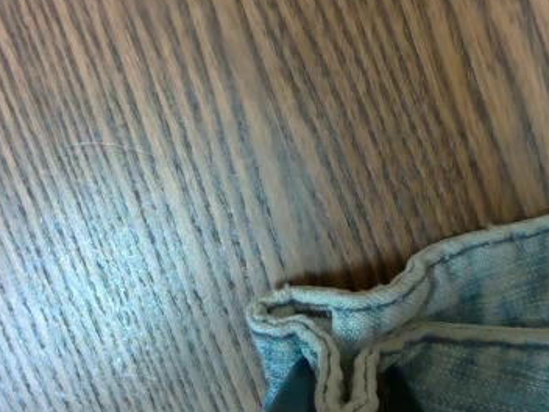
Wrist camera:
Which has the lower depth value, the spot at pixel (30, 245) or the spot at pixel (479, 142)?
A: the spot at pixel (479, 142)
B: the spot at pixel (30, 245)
A
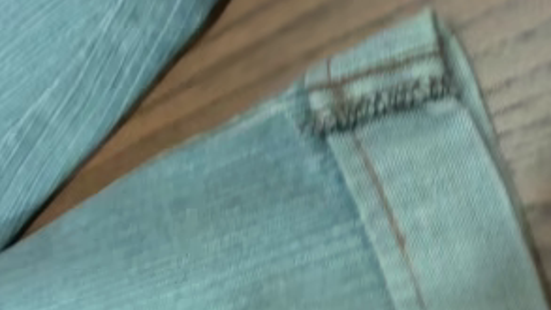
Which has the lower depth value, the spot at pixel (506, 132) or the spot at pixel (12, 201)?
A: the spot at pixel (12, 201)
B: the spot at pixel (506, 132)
B
